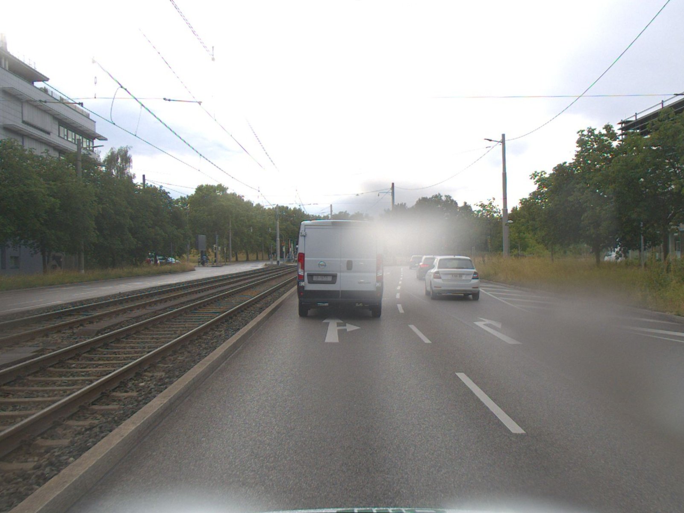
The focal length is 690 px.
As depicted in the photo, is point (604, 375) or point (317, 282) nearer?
point (604, 375)

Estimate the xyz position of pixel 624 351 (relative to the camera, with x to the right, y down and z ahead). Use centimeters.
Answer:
(457, 146, 1108)

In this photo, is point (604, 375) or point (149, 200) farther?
point (149, 200)

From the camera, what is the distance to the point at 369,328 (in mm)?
14320

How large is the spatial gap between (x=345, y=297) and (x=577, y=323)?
5.24 metres

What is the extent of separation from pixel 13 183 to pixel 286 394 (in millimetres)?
43973

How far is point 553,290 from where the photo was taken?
26291 millimetres

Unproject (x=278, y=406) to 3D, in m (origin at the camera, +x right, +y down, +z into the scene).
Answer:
(-0.63, 1.42, 6.88)

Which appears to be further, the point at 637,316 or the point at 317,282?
the point at 637,316

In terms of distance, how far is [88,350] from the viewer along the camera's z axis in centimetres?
1136

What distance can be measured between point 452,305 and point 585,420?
14020 millimetres

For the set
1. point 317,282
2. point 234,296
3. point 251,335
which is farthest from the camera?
point 234,296

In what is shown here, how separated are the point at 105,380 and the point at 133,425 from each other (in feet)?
7.78

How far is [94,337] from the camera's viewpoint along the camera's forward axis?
44.3 ft

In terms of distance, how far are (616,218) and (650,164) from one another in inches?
110

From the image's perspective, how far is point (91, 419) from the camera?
21.7 ft

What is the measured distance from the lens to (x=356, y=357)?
10134mm

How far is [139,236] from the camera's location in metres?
70.8

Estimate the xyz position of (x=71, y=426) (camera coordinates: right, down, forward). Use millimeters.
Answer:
(-2455, 1471, 6313)

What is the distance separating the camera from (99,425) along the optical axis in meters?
6.19

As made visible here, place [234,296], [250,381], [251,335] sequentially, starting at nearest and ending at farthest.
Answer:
[250,381], [251,335], [234,296]

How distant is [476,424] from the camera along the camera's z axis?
6262 millimetres

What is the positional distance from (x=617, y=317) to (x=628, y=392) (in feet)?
32.1
